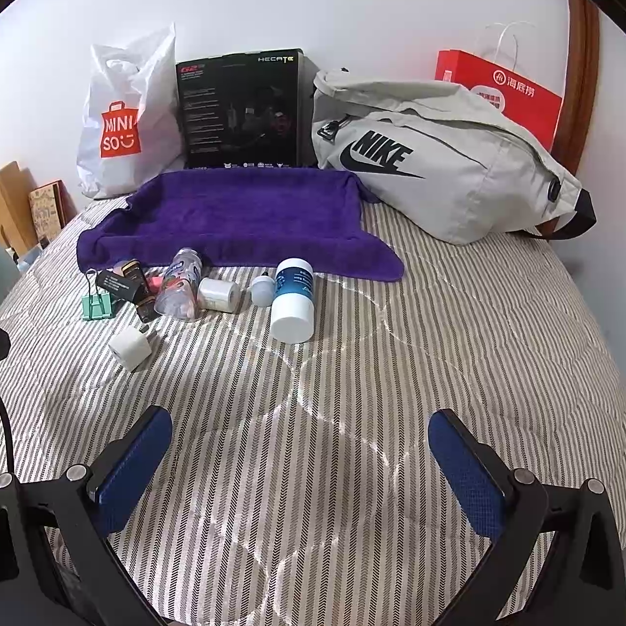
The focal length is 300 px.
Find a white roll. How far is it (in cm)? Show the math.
Location: (214, 295)
Edge pixels: (215, 310), (220, 280)
Apparent span = sqrt((220 - 215)**2 + (310 - 280)**2) = 30 px
True span ~ 2.8 cm
Distance from the camera = focal length * true span / apparent span = 300 * 2.8 / 30 = 28.0 cm
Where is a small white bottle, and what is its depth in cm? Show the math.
Location: (293, 304)
Edge pixels: (274, 299), (313, 301)
Apparent span = sqrt((313 - 274)**2 + (301 - 299)**2) = 39 px
True span ~ 3.2 cm
Distance from the camera = focal length * true span / apparent span = 300 * 3.2 / 39 = 24.6 cm
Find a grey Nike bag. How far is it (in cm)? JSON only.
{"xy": [431, 147], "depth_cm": 30.3}
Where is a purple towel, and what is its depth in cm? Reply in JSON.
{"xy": [236, 216], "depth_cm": 38.9}
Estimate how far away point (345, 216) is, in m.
0.348
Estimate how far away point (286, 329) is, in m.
0.242
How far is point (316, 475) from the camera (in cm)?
18.3
